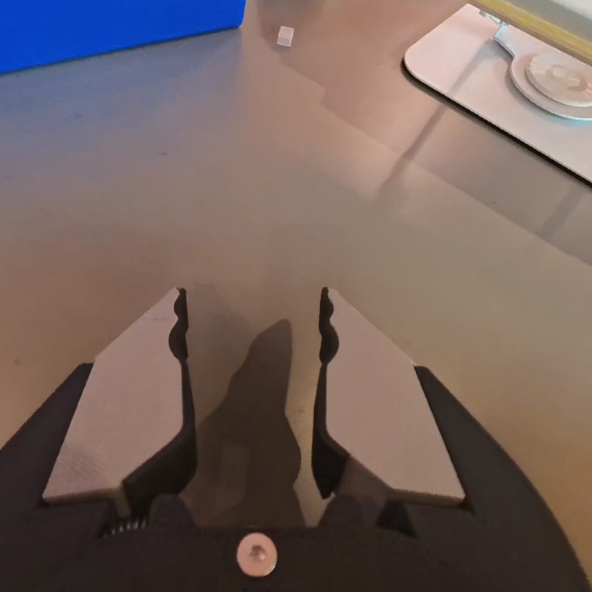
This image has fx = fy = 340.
depth from camera for the point at 446,177
[m] Digits only.
Answer: 0.256
how much farther is the point at 121,80 compared to the point at 319,262
[m] Digits only.
Answer: 0.037
Which of the point at 348,146 and the point at 537,1 is at the greater distance from the camera?
Answer: point at 348,146
Determine the distance from the point at 537,1 to the point at 446,177. [m] Digits only.
Answer: 0.089
I'd like the distance from the camera to the point at 84,165. [m] Digits only.
Answer: 0.199
Looking at this photo, what's the depth of the point at 25,60 (m)? Digits only.
Answer: 0.220
Give me the direct distance from the point at 25,60 to the point at 348,146. [m] Digits only.
Answer: 0.227
